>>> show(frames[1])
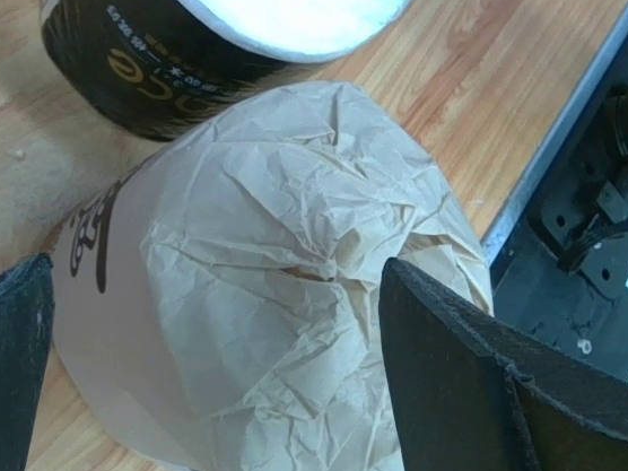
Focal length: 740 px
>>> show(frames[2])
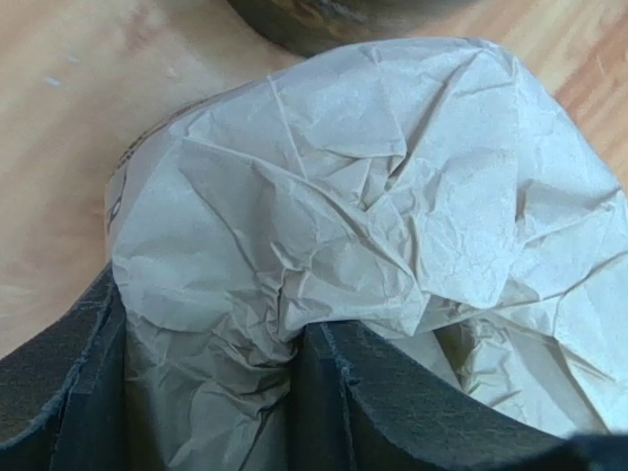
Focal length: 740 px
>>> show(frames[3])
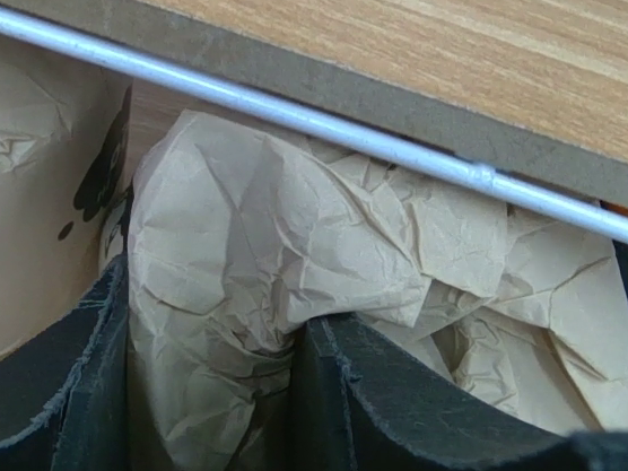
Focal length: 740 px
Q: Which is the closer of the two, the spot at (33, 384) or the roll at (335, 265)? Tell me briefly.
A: The spot at (33, 384) is closer.
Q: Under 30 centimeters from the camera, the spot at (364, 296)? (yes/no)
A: Yes.
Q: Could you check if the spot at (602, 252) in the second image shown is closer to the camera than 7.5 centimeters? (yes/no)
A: No.
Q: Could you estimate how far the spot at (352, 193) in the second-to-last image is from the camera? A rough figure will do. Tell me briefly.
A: About 12 centimeters.
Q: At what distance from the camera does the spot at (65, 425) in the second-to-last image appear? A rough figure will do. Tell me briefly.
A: The depth is 7 centimeters.
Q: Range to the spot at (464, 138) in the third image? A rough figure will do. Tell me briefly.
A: I'd say 11 centimeters.
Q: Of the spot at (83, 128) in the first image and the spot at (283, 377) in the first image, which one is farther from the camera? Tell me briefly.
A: The spot at (83, 128) in the first image is more distant.
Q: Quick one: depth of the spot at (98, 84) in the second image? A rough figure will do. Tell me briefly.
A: Depth: 26 centimeters.
